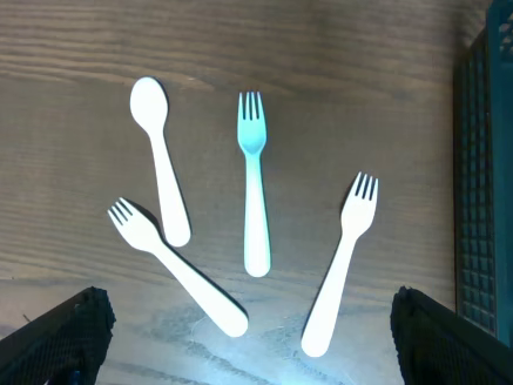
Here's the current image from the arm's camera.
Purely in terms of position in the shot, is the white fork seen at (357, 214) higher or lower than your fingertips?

In the shot, the white fork seen at (357, 214) appears higher than the fingertips.

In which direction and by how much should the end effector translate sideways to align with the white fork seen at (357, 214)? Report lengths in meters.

0.094 m right or so.

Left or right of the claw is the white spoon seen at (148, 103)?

My answer: left.

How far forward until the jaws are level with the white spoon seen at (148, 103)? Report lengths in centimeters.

27.5 cm forward.

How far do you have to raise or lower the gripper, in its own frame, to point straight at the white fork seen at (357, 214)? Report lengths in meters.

It's 0.101 m down.

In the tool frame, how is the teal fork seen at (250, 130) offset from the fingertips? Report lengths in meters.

Move the gripper 0.003 m right, 0.043 m down and 0.253 m forward.

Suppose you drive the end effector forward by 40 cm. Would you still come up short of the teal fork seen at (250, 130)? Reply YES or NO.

NO

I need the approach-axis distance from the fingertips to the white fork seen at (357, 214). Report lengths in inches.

8.1 in or so.

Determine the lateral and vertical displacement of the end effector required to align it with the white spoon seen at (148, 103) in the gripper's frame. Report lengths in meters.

You'd move 0.092 m left and 0.025 m down.

